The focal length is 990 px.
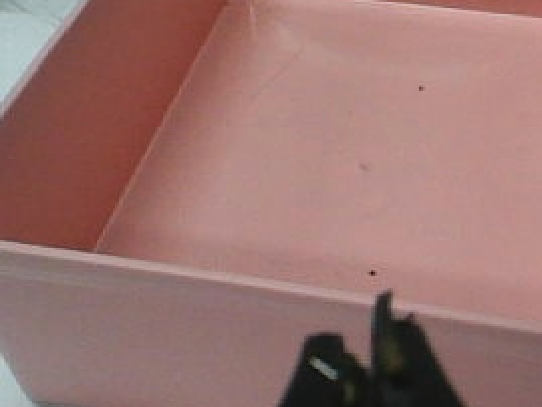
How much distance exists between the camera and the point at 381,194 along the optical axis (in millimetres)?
469

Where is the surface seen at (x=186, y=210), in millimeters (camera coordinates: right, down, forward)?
(-39, 3, 469)

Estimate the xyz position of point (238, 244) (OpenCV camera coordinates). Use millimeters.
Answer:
(-14, 18, 453)

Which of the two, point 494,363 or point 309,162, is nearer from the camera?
point 494,363

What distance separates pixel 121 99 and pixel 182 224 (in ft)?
0.210

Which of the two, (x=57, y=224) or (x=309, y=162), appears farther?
(x=309, y=162)

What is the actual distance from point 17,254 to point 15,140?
6.8cm

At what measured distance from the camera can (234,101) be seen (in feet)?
1.711

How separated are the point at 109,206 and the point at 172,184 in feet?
0.106

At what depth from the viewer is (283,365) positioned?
339 mm

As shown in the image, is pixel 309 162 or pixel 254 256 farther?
pixel 309 162

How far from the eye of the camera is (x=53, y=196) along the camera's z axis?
16.36 inches

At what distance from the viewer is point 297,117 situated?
510mm

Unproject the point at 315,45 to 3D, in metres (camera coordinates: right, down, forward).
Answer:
(0.025, -0.089, 0.553)

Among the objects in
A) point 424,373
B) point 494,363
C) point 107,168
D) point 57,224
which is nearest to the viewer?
point 424,373

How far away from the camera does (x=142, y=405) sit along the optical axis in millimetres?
384

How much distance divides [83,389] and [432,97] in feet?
0.780

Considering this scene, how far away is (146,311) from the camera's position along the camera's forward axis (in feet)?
1.096

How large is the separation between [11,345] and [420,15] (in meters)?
0.310

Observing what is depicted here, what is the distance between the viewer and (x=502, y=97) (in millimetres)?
513

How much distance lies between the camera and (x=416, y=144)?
49.2cm

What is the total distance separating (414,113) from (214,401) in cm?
20.5

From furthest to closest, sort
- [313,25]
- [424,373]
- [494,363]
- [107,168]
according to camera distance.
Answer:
[313,25] → [107,168] → [494,363] → [424,373]
